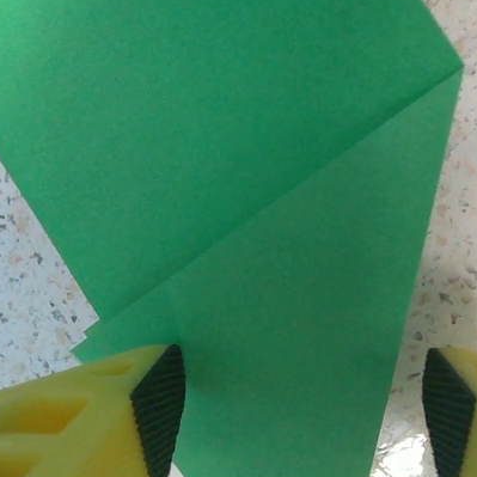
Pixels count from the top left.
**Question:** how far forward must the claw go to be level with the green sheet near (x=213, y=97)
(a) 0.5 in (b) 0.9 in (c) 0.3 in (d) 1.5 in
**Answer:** d

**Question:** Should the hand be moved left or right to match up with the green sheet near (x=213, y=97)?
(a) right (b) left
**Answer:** b

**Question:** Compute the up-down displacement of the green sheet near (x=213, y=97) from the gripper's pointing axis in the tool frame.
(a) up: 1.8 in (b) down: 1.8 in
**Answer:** a

